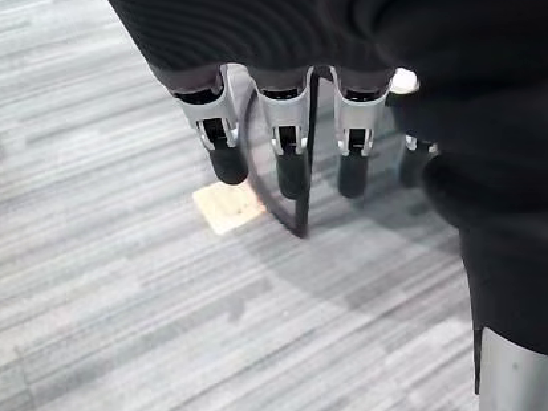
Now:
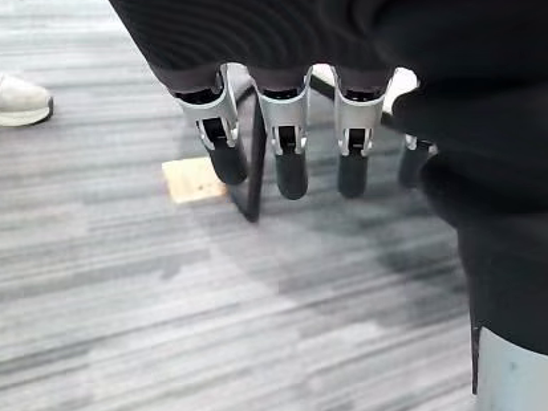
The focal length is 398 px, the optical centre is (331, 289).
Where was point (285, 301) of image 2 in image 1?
[360, 316]
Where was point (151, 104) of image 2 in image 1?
[160, 127]
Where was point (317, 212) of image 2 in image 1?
[364, 211]
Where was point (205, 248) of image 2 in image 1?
[263, 277]
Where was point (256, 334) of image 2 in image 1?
[342, 359]
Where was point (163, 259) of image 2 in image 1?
[225, 299]
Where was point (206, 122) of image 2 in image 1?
on the gripper
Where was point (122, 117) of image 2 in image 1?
[136, 150]
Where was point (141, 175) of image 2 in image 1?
[174, 212]
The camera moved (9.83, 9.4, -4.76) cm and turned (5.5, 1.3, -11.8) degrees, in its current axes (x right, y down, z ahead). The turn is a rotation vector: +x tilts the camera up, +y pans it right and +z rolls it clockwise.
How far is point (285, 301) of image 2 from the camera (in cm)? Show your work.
In image 1: (360, 316)
Lens distortion: small
With the camera's turn undone = (360, 316) rotated by (-5.5, -1.3, 11.8) degrees = (341, 359)
Shift in y = 359 - 301 = 58 px
Pixels from centre = 359 - 289 = 70 px
Depth = (focal length · move down - pixels from centre · move ahead) / shift = (398 · 9.4 - 70 · (-4.76)) / 58 = (3741.2 - (-333.2)) / 58 = 4074.4 / 58 = 70.2 cm
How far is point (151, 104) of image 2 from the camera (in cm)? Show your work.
In image 1: (160, 127)
Lens distortion: small
With the camera's turn undone = (160, 127) rotated by (-5.5, -1.3, 11.8) degrees = (188, 137)
Shift in x = 188 - 151 = 37 px
Pixels from centre = 188 - 331 = -143 px
Depth = (focal length · move right - pixels from centre · move ahead) / shift = (398 · 9.83 - (-143) · (-4.76)) / 37 = (3912.34 - 680.68) / 37 = 3231.66 / 37 = 87.3 cm
